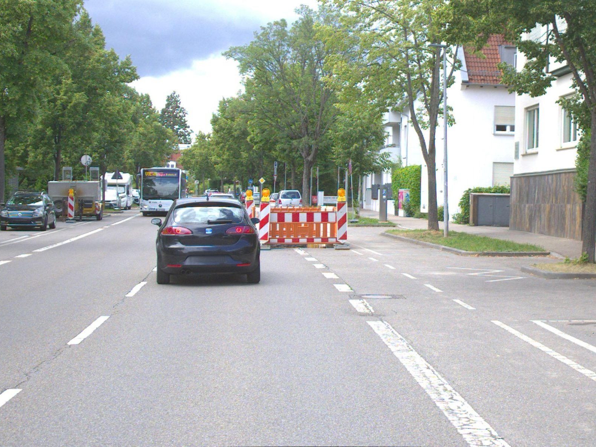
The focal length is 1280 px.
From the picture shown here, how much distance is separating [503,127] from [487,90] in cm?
189

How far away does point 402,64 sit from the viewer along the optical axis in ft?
135

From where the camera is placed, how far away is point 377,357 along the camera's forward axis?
480 inches

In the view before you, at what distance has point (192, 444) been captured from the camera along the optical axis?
309 inches

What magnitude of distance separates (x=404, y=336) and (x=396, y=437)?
18.8 feet

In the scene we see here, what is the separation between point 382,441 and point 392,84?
3417 centimetres

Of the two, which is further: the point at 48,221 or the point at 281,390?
the point at 48,221

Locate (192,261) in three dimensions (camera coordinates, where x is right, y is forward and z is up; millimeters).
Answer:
(-1669, 20238, -594)

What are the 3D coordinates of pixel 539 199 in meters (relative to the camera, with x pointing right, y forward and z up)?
(8.15, 42.84, 0.82)

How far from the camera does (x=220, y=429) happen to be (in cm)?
831

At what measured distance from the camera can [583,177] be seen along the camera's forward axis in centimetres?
3719

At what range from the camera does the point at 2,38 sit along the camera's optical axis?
1324 inches

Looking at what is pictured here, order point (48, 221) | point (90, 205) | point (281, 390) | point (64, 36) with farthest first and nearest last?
point (90, 205)
point (64, 36)
point (48, 221)
point (281, 390)

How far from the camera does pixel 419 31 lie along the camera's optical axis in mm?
42758

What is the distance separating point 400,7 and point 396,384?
111ft

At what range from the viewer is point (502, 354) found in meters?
12.4

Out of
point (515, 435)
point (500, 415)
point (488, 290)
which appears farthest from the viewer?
point (488, 290)

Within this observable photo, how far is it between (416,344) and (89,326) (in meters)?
3.96

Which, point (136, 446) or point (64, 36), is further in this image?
point (64, 36)

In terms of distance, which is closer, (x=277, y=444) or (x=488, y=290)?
(x=277, y=444)

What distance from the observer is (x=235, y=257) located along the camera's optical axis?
2023 centimetres

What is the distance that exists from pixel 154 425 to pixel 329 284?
13103 mm

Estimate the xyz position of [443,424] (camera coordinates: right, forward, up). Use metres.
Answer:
(0.98, 8.56, -1.34)
